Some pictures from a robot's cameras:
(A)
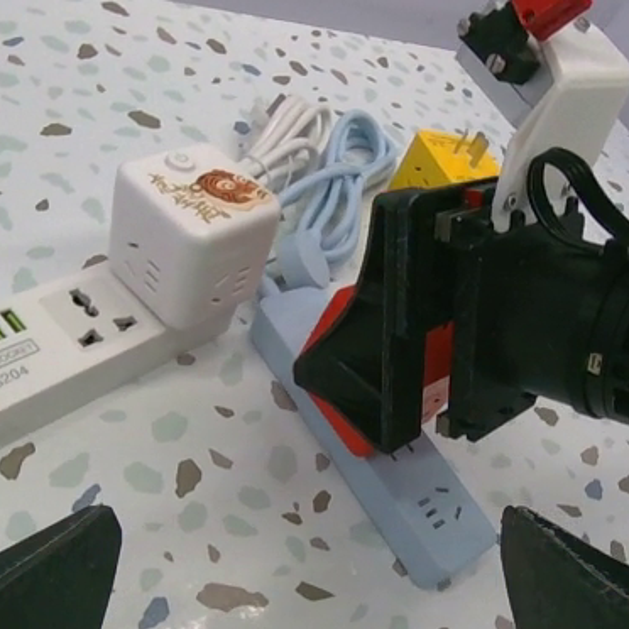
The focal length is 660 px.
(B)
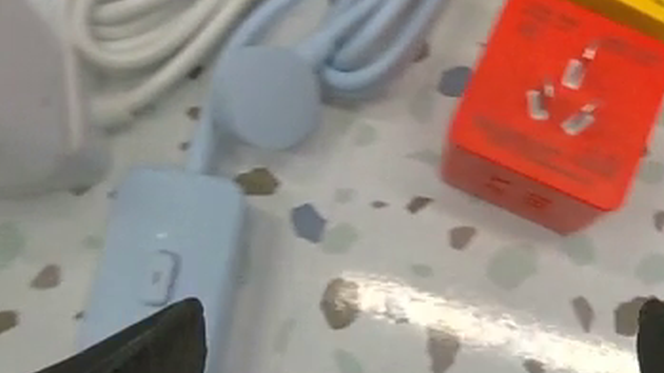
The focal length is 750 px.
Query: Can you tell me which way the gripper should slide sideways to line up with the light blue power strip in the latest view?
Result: Left
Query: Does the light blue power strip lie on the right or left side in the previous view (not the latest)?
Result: Right
